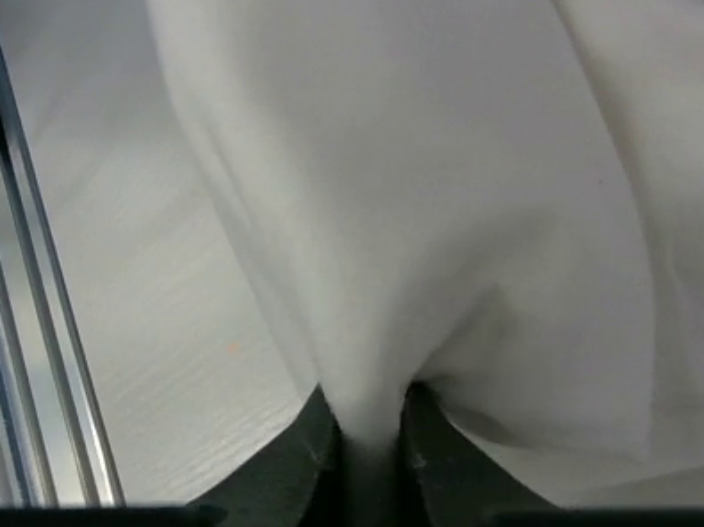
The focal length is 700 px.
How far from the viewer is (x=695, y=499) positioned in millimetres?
144

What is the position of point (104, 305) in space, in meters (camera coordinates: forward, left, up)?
(0.287, 0.101, -0.017)

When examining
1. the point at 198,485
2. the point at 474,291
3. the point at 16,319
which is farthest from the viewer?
the point at 16,319

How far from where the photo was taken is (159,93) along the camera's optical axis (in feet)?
0.897

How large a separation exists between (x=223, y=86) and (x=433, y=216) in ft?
0.174

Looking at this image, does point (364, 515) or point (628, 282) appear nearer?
point (364, 515)

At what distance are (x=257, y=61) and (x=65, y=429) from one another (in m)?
0.211

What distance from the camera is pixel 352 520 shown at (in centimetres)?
11.0

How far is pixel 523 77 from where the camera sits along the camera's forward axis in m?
0.159

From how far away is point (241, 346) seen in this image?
0.234 metres

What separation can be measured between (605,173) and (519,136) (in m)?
0.021

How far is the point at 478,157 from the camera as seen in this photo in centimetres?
14.9

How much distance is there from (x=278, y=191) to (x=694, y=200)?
89 mm

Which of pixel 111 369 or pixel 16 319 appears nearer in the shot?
pixel 111 369

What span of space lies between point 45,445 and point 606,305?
0.842 feet

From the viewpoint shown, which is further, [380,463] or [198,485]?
[198,485]

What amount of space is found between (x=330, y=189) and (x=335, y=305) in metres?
0.027

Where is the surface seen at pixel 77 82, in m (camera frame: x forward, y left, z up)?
(0.312, 0.120, 0.079)

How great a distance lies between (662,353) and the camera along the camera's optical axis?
0.151 meters

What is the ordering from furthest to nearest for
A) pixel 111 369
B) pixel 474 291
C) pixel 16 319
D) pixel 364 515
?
pixel 16 319 → pixel 111 369 → pixel 474 291 → pixel 364 515

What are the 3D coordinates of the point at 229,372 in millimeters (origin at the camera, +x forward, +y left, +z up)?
(237, 41, -37)

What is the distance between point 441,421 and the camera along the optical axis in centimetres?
11.1

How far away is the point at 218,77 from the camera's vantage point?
5.94 inches
